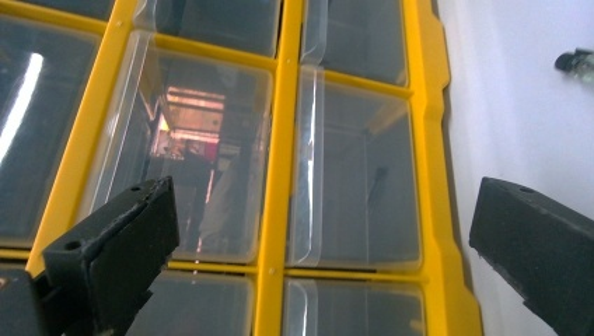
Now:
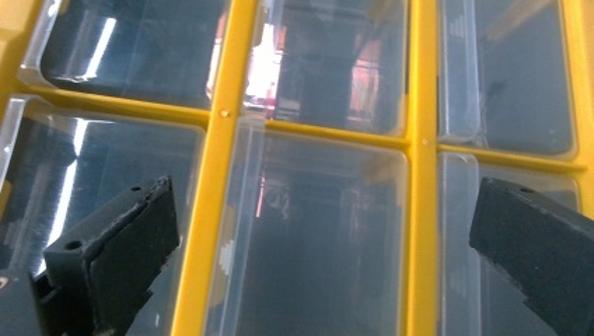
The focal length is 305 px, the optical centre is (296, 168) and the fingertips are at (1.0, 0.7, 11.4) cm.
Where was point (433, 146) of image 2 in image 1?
[280, 272]
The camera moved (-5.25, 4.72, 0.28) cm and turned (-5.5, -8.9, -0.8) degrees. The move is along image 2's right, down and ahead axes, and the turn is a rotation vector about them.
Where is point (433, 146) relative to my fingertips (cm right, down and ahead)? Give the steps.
Match in image 1: (280, 272)
Lens distortion: small
Corrected for the turn = (280, 272) rotated by (5.5, 8.9, 0.8) degrees = (326, 241)
Parallax in x = 326 − 433 = -107 px
Pixels from centre = 326 − 296 = 30 px
Depth = (focal length × move right − pixels from centre × move ahead) ÷ parallax = (305 × (-5.25) − 30 × 0.28) ÷ (-107) = (-1601.25 − 8.4) ÷ (-107) = -1609.65 ÷ (-107) = 15.0 cm
Right of the camera = (x − centre x) × depth ÷ focal length = (433 − 296) × 15.0 ÷ 305 = 6.7 cm
Down from the camera = (y − centre y) × depth ÷ focal length = (146 − 168) × 15.0 ÷ 305 = -1.1 cm
From the fingertips = (right, down, depth) − fingertips = (6.7, -1.1, 15.0) − (1.0, 0.7, 11.4) = (5.7, -1.8, 3.6) cm
Would closing now pinch that exact spot? no
